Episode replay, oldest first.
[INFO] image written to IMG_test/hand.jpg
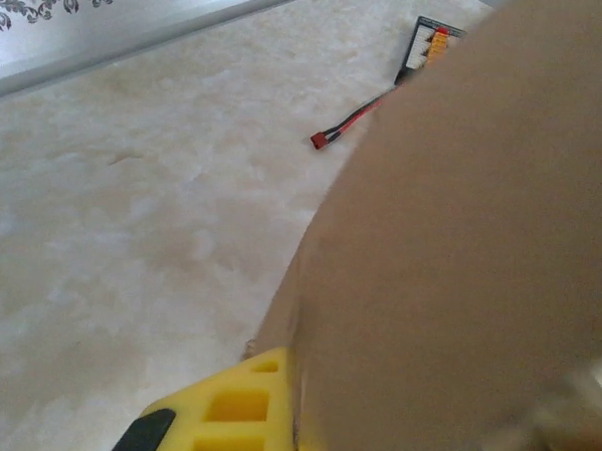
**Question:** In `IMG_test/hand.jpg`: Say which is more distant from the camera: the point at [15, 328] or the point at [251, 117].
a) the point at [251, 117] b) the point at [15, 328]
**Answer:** a) the point at [251, 117]

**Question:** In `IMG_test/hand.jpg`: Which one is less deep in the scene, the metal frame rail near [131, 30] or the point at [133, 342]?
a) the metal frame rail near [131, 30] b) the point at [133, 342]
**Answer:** b) the point at [133, 342]

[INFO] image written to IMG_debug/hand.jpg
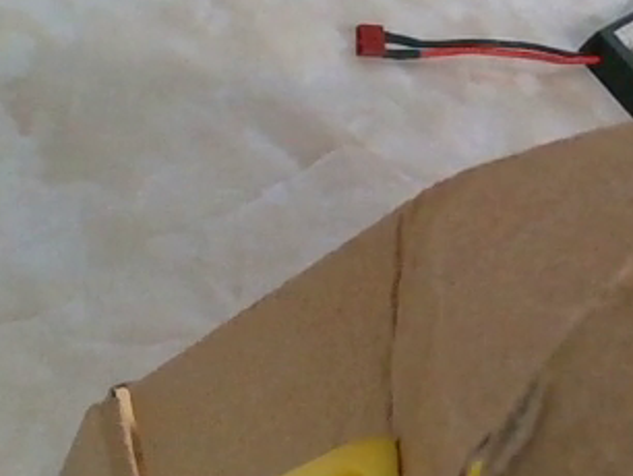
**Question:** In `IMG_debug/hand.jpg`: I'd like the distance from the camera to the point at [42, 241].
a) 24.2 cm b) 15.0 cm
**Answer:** a) 24.2 cm

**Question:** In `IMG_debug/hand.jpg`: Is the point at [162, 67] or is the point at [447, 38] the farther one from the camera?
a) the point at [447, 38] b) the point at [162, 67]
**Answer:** a) the point at [447, 38]

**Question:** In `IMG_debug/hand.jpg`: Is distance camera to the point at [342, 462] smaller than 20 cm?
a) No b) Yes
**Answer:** b) Yes

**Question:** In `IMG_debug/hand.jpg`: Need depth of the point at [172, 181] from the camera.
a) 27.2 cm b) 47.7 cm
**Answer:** a) 27.2 cm

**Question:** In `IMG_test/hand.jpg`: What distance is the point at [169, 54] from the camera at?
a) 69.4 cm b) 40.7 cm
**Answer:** b) 40.7 cm

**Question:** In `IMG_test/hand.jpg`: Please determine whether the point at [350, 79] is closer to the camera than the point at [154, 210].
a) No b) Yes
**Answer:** a) No

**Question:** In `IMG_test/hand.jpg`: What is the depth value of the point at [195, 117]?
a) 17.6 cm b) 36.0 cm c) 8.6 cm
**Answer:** b) 36.0 cm

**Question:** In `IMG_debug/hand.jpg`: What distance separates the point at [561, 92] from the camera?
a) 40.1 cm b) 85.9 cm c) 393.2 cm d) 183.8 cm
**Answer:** a) 40.1 cm

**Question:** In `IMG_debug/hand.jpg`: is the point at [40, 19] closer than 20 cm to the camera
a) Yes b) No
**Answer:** b) No

